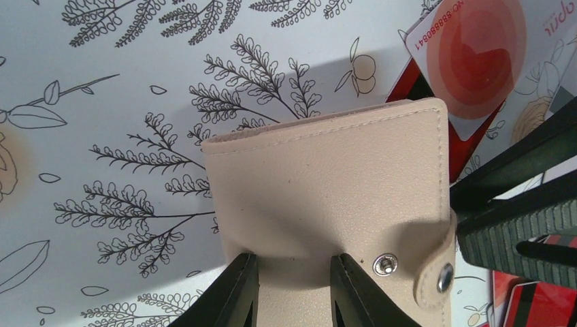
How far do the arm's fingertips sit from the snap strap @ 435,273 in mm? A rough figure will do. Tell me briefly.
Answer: Something like 45 millimeters.
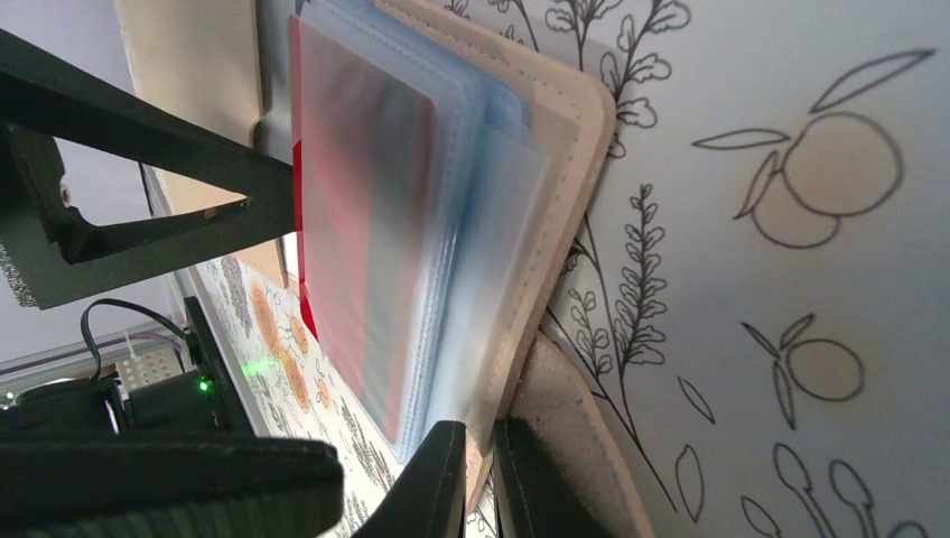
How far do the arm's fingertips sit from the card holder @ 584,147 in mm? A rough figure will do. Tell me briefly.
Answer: Something like 61 millimeters.
